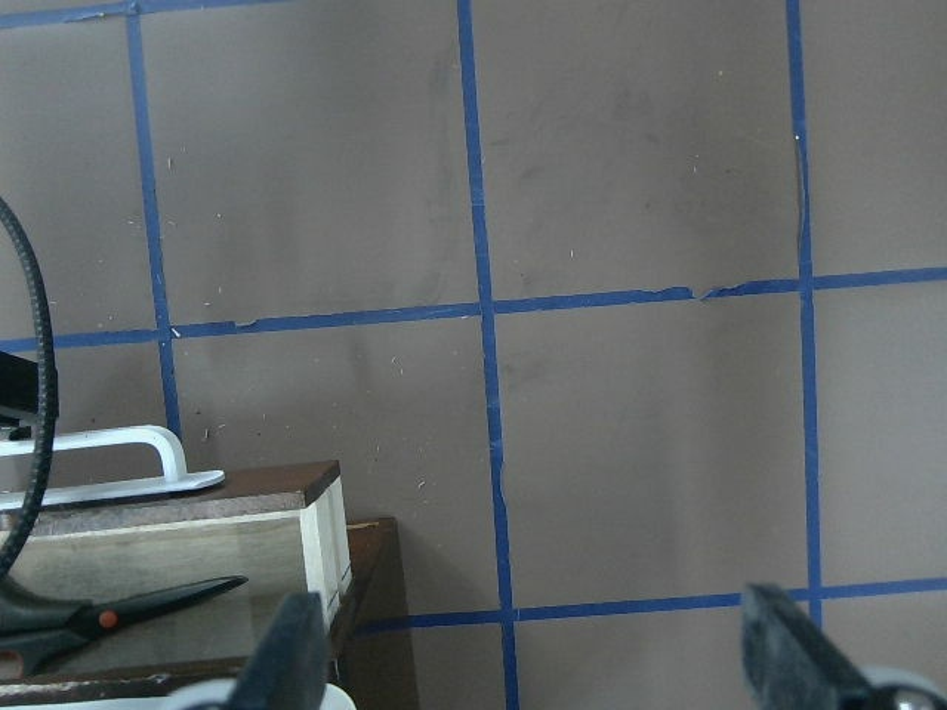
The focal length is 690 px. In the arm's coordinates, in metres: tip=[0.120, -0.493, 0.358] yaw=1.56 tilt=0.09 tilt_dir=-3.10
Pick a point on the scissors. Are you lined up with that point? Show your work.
Scissors: at (40, 627)
Spot straight below the gripper: (499, 425)
Offset right in the image ≈ -0.254 m
Offset up in the image ≈ -0.086 m
Image right, in the arm's axes = (cos(yaw), sin(yaw)) = (cos(1.56), sin(1.56)) = (0.011, 1.000)
Image up, in the arm's axes = (-sin(yaw), cos(yaw)) = (-1.000, 0.011)
Move = offset right · image right + offset up · image up = -0.254 · (0.011, 1.000) + (-0.086) · (-1.000, 0.011) = (0.083, -0.255) m
New position = tip + move = (0.120, -0.493) + (0.083, -0.255) = (0.203, -0.748) m
Length of the move = √(0.083² + (-0.255)²) = 0.268 m
Lined up (within 0.02 m)? 0.268 ≥ 0.02, so no
